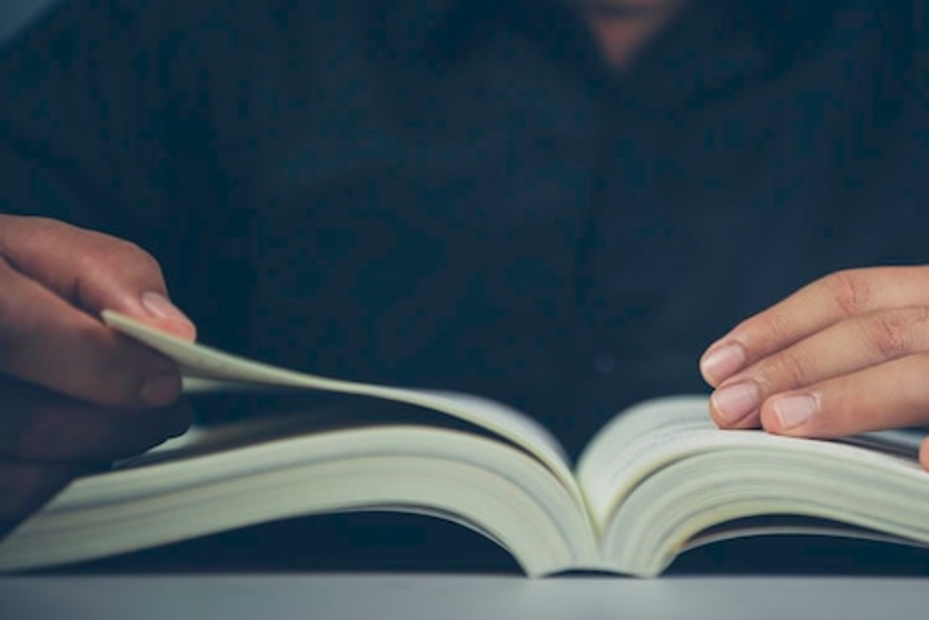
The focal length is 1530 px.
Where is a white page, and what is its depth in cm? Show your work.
Location: (294, 379)
Edge pixels: (103, 319), (563, 450)
Apparent size = √((563 - 103)² + (450 - 319)²) = 478 px
Physical size ≈ 13.0 cm
Distance from the camera = focal length · physical size / apparent size = 1530 · 13.0 / 478 = 41.6 cm
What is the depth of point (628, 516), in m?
0.419
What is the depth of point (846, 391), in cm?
46.5
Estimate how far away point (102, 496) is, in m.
0.406
